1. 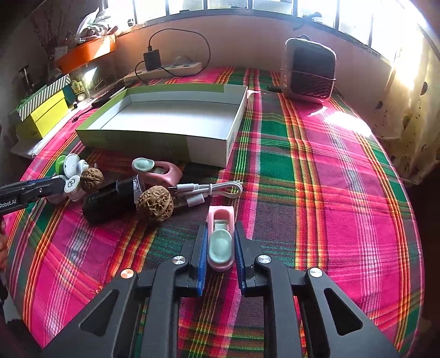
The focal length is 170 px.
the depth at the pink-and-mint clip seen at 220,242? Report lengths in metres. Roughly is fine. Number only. 0.10
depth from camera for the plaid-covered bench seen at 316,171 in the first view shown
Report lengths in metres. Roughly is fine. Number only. 0.16
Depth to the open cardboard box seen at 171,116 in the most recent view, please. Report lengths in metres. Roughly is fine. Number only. 0.24
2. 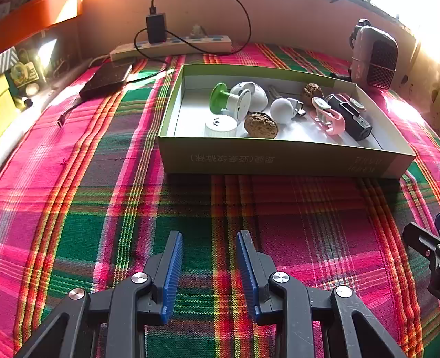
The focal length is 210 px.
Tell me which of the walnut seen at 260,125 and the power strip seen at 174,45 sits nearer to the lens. walnut
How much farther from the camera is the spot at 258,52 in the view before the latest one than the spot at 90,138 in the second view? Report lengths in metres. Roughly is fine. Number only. 0.21
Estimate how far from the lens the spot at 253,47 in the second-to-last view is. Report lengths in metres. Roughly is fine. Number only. 0.39
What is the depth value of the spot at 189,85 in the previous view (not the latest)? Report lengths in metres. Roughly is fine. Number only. 0.24
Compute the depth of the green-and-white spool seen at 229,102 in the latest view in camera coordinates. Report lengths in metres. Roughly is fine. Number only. 0.18
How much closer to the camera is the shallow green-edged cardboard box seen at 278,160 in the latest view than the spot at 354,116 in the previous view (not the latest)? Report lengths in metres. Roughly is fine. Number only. 0.12
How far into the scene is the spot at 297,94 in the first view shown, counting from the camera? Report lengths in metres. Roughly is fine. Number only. 0.27
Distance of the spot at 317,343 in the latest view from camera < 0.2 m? Yes.
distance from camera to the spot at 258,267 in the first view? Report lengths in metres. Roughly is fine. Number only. 0.07
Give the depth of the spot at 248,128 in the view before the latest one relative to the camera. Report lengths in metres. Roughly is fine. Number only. 0.21
